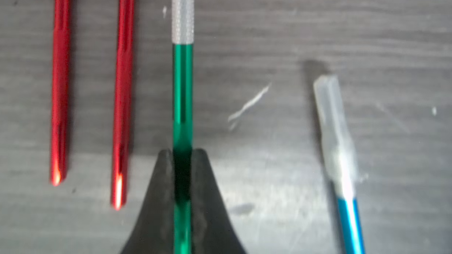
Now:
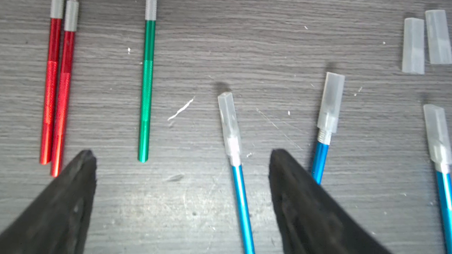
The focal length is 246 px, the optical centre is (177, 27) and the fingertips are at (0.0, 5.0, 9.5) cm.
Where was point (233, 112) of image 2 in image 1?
[341, 109]
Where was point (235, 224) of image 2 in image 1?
out of view
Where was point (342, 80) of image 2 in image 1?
out of view
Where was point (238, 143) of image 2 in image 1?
[353, 161]
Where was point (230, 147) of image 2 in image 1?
[338, 167]
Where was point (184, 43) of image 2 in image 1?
out of view
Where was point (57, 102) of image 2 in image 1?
[61, 91]
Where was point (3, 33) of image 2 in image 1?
out of view
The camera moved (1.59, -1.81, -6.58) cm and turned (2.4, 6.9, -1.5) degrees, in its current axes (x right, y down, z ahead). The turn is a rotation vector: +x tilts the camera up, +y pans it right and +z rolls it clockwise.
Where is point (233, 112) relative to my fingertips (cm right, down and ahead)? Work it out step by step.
Match in image 1: (341, 109)
Lens distortion: small
Without the rotation = (341, 109) rotated by (-2.4, -6.9, 1.5) degrees = (301, 118)
Disparity in x = 301 − 233 = 68 px
Pixels from centre = 301 − 177 = 124 px
Depth = (focal length × move right − pixels from centre × move ahead) / disparity = (246 × 1.59 − 124 × (-6.58)) / 68 = (391.14 − (-815.92)) / 68 = 1207.06 / 68 = 17.8 cm
Right of the camera ≈ 4.0 cm
Down from the camera ≈ 5.8 cm
From the fingertips = (right, down, depth) − fingertips = (4.0, 5.8, 17.8) − (0.0, 5.0, 9.5) = (4.0, 0.8, 8.3) cm
Would closing now pinch that exact spot? no
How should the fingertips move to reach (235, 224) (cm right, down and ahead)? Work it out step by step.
Match in image 1: out of view, so can't triangulate
Depth by eye ≈ 18.2 cm
Right of the camera ≈ 4.2 cm
Down from the camera ≈ 13.7 cm
From the fingertips = (right, down, depth) − fingertips = (4.2, 13.7, 18.2) − (0.0, 5.0, 9.5) = (4.2, 8.7, 8.7) cm
Would closing now pinch that exact spot? no
